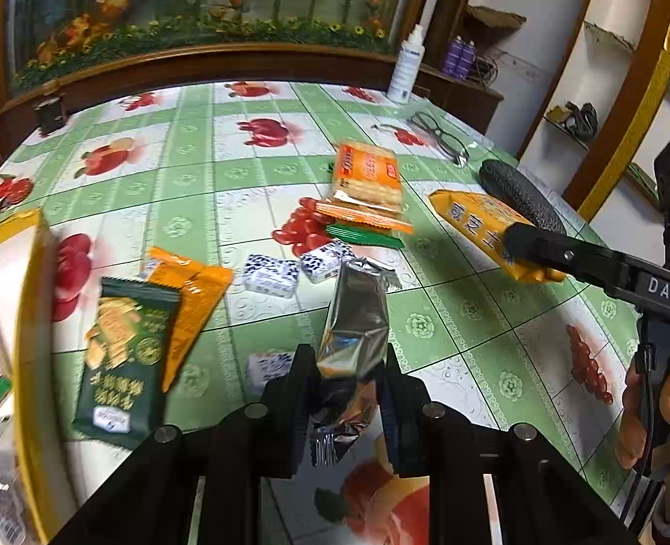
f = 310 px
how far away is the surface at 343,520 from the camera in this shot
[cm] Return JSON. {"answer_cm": 11.4}
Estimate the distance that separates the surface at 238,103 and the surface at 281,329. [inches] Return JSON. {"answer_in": 15.3}
